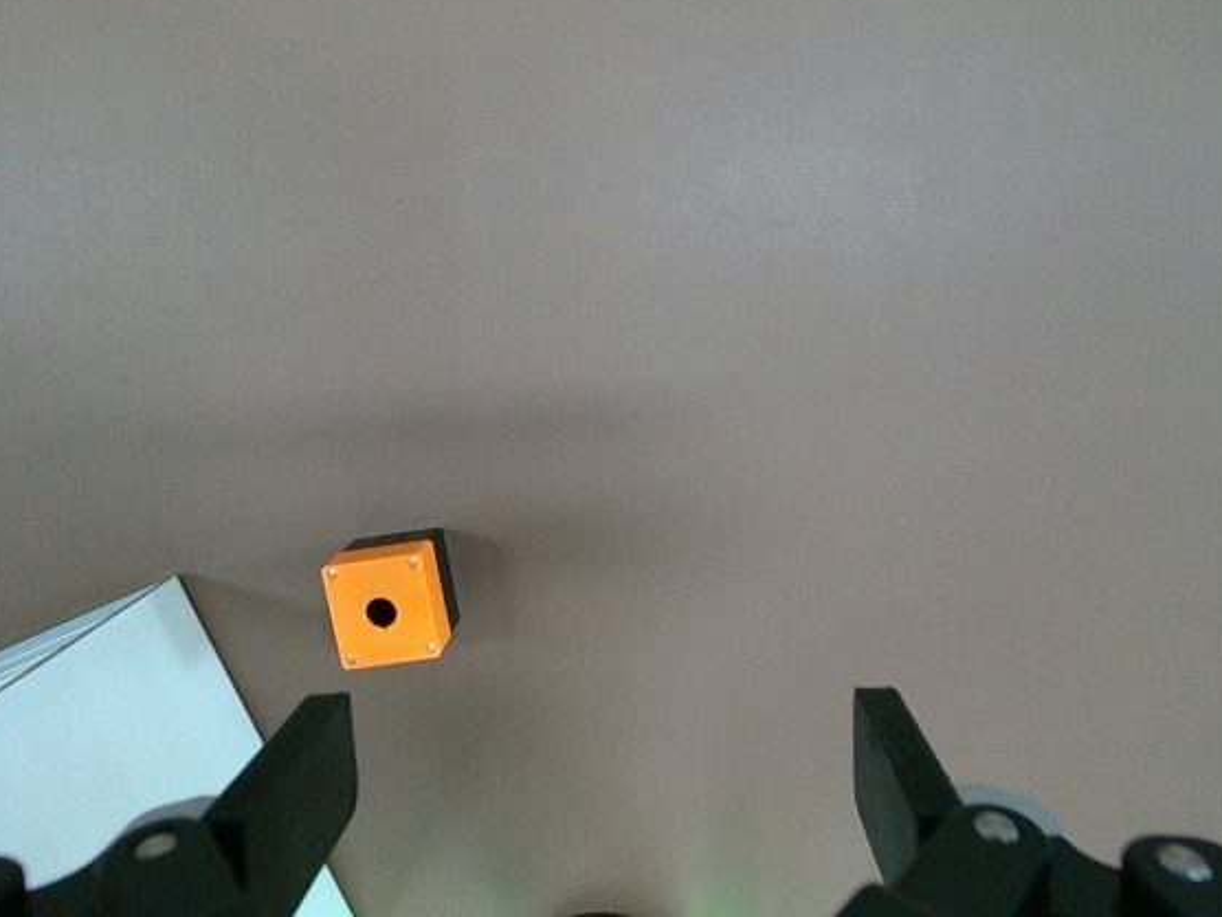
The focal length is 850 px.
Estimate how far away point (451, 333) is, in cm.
63.0
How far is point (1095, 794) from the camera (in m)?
0.685
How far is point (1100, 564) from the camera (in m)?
0.654
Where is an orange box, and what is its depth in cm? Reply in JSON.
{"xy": [387, 586], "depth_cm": 59.3}
